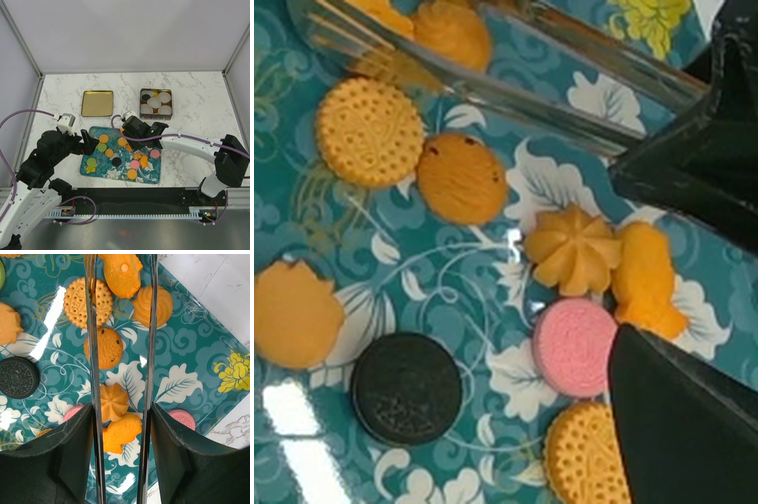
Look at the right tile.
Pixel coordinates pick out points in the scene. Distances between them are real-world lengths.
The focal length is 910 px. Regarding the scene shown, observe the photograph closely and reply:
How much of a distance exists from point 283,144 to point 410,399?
117 millimetres

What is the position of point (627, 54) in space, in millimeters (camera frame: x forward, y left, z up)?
(361, -45, 76)

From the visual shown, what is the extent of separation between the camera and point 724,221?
0.313 metres

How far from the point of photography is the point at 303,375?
1.151ft

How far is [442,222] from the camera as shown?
0.397 meters

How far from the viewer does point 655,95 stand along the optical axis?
0.361 metres

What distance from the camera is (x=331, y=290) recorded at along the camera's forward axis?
0.350 m

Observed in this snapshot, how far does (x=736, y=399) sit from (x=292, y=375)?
26.1 centimetres

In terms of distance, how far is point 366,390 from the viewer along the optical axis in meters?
0.350

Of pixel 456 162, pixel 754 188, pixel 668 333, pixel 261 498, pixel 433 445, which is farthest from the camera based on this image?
pixel 668 333

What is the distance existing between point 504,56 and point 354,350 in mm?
162

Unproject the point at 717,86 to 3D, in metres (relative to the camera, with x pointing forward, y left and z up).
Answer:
(0.255, -0.056, 0.045)

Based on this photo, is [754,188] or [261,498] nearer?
[754,188]

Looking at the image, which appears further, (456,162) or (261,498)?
(456,162)

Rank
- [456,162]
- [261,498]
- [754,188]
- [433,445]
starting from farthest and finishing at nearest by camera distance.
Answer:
[456,162], [433,445], [261,498], [754,188]

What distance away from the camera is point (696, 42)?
19.05 inches

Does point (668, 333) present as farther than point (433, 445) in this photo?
Yes

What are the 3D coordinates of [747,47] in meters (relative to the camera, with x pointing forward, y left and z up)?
(0.233, -0.058, 0.050)

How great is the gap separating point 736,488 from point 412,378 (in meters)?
0.263

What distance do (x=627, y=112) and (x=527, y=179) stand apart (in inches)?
2.85

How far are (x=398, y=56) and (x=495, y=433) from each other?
162mm

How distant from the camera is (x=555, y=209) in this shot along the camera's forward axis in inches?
16.86

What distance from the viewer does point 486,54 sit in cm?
42.0
